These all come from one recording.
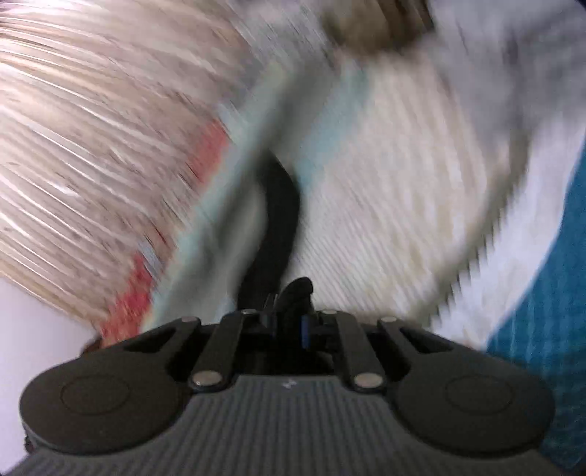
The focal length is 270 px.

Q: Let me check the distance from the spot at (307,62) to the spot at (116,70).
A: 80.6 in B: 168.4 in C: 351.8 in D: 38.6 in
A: D: 38.6 in
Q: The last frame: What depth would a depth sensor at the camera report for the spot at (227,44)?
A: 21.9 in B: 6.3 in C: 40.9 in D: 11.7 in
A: C: 40.9 in
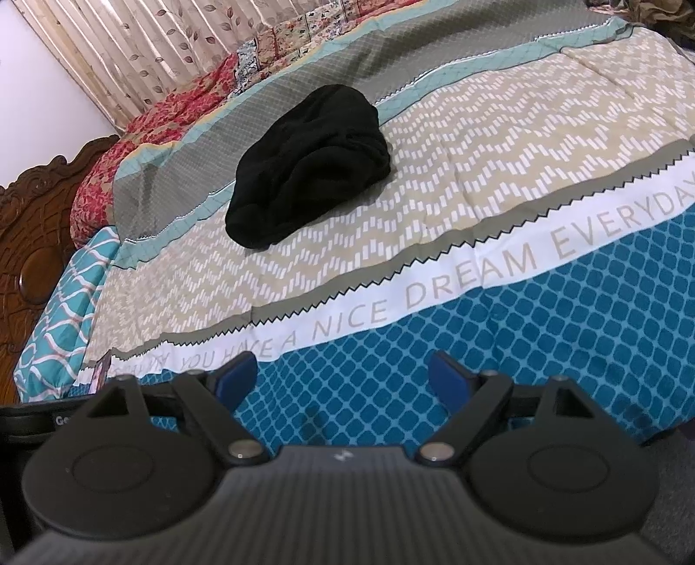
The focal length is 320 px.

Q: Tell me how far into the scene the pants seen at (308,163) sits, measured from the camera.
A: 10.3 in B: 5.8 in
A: A: 10.3 in
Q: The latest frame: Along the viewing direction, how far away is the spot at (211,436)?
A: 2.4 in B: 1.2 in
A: A: 2.4 in
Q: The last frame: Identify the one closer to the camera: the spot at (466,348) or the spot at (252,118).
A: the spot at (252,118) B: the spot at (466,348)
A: B: the spot at (466,348)
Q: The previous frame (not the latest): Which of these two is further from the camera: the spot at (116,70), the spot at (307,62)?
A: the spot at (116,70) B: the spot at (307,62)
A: A: the spot at (116,70)
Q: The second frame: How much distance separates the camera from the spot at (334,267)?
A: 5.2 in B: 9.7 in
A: B: 9.7 in
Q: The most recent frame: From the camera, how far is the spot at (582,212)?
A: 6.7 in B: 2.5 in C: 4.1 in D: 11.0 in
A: A: 6.7 in
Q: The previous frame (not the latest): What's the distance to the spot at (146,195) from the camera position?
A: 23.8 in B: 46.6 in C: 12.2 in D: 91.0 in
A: B: 46.6 in
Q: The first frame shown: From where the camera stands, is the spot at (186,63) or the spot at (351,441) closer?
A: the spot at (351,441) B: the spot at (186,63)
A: A: the spot at (351,441)
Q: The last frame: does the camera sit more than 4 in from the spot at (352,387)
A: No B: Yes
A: B: Yes
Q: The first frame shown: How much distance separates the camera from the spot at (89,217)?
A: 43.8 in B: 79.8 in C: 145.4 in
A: A: 43.8 in
